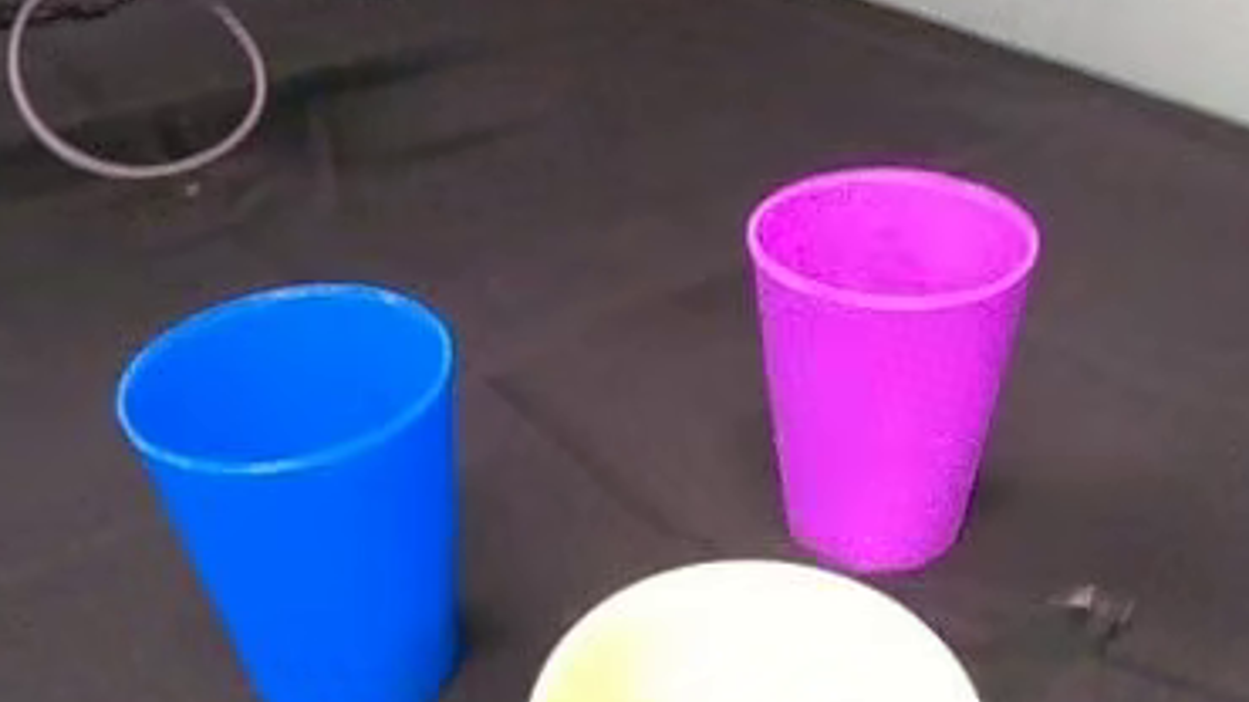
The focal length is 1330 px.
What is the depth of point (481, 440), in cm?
37.5
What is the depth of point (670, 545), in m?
0.34
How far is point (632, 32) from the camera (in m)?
0.65
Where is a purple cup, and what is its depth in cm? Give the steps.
Position in the image: (889, 366)
Edges: (759, 334), (997, 399)
Size in the image = sqrt((997 - 759)^2 + (399 - 334)^2) = 247 px
True size ≈ 5.5 cm
Depth = focal length * true size / size in the image = 1330 * 5.5 / 247 = 29.6 cm
